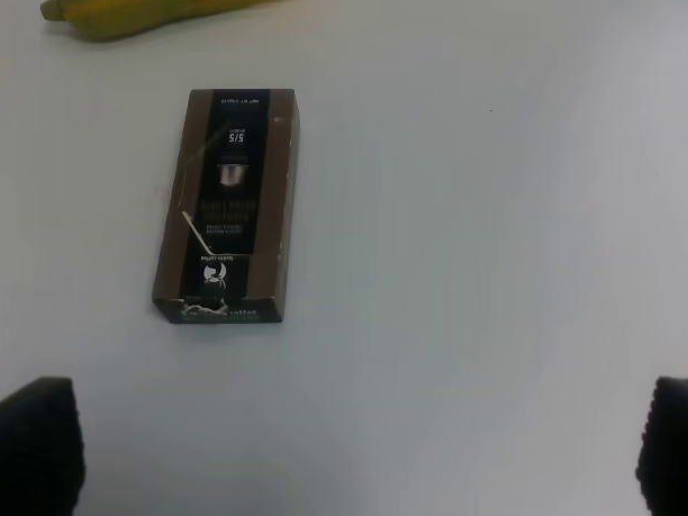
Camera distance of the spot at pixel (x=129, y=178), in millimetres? Approximately 450 millimetres.
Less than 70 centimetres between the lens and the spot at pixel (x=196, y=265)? Yes.
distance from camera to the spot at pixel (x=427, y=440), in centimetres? Approximately 35.3 centimetres.
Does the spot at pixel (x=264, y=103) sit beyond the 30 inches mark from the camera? No.
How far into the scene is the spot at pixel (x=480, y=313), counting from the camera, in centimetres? Approximately 38.9 centimetres.
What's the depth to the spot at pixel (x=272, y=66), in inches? Approximately 19.6 inches.
